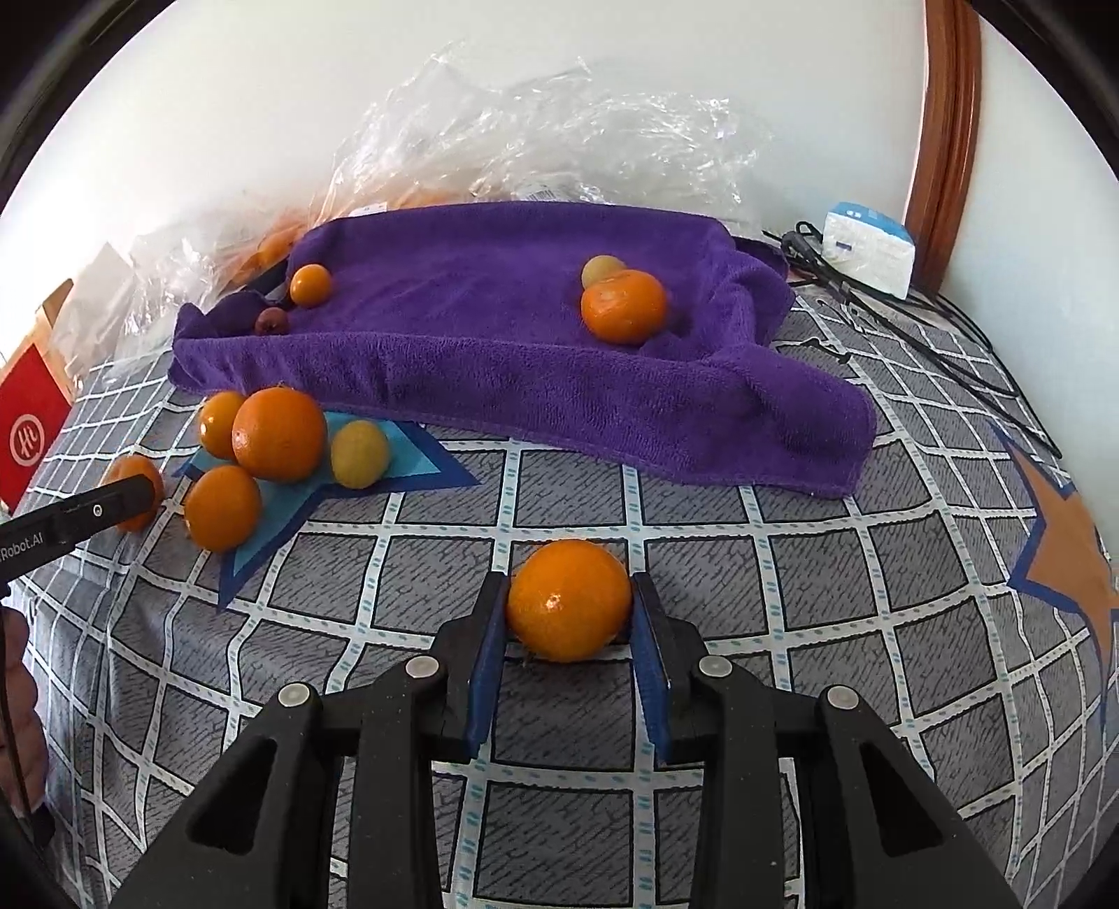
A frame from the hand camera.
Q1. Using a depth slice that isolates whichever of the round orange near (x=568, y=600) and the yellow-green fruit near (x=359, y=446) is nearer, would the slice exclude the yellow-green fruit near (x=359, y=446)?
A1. Yes

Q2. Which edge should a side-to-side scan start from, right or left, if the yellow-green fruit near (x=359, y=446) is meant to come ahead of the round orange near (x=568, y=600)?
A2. Left

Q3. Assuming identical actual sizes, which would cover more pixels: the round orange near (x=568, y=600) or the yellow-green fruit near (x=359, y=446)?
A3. The round orange

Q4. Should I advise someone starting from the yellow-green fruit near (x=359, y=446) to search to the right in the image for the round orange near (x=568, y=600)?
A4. Yes

